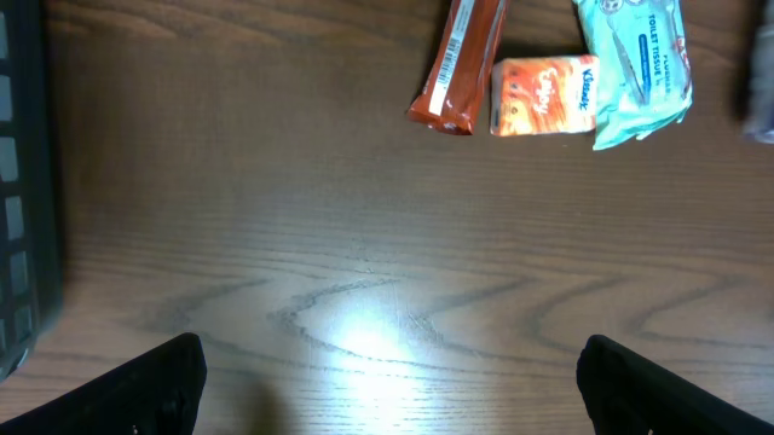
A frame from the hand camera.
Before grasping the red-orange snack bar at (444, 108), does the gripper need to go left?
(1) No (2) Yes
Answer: 1
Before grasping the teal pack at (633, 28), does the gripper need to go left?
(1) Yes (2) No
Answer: 2
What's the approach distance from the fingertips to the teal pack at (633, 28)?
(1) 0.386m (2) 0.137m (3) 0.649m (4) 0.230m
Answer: 4
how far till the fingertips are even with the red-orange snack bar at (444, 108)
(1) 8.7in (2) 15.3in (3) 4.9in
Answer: 1
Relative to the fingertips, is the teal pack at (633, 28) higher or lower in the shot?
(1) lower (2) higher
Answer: 2
